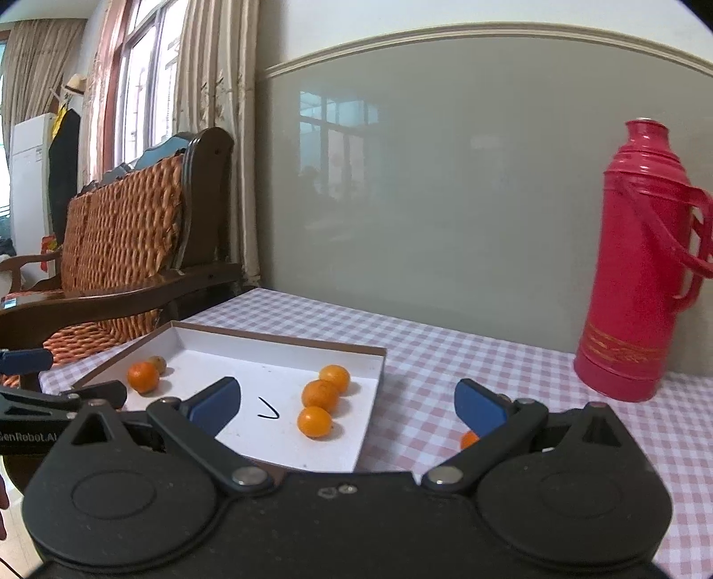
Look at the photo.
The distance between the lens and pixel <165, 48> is 108 centimeters.
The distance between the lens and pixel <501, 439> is 7 centimeters.
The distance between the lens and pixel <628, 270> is 30 centimeters.
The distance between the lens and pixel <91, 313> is 44 centimeters.
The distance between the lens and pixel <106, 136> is 138 centimeters.
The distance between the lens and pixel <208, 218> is 70 centimeters.
